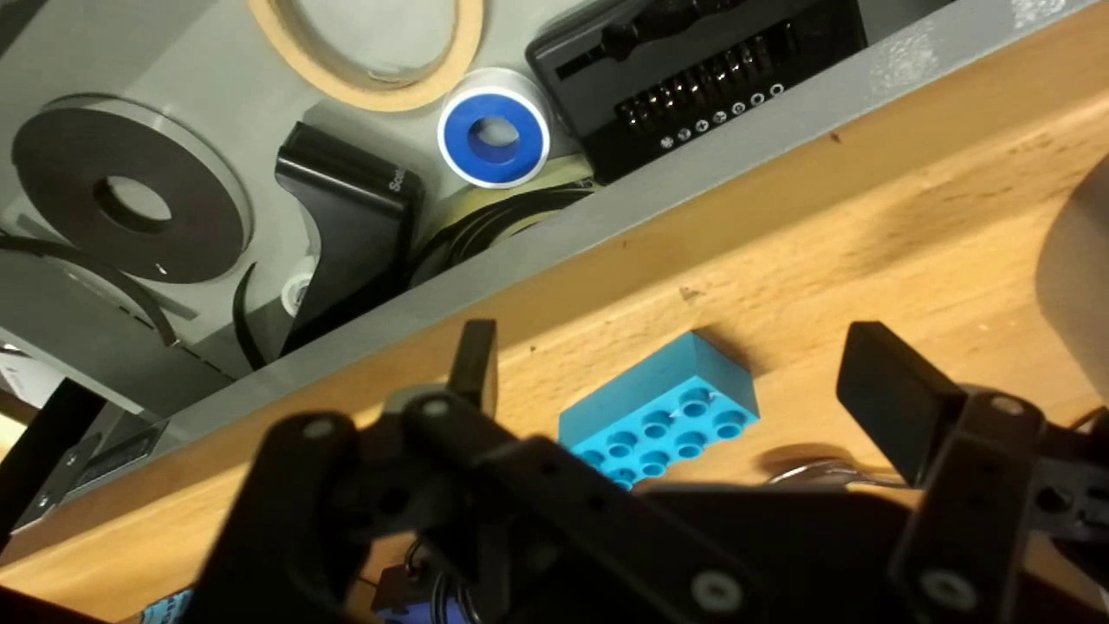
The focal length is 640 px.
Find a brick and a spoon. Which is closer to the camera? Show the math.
Brick: pixel (658, 399), depth ≈ 22.8 cm
Spoon: pixel (818, 472), depth ≈ 29.7 cm
Depths: 22.8 < 29.7
Answer: brick
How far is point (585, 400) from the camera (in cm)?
26.4
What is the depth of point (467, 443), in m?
0.102
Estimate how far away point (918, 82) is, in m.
0.228
